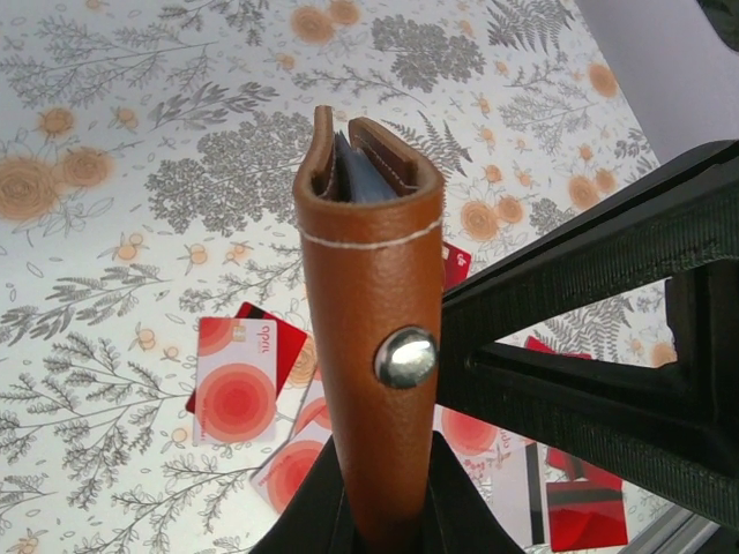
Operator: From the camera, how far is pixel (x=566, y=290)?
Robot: ~3.5 in
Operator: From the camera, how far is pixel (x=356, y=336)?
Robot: ~1.9 in
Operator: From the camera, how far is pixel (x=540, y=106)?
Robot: ~21.5 in
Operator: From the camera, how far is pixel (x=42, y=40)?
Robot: ~14.4 in
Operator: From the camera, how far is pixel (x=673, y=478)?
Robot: ~3.3 in
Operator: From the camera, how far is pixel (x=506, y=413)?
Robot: ~3.9 in
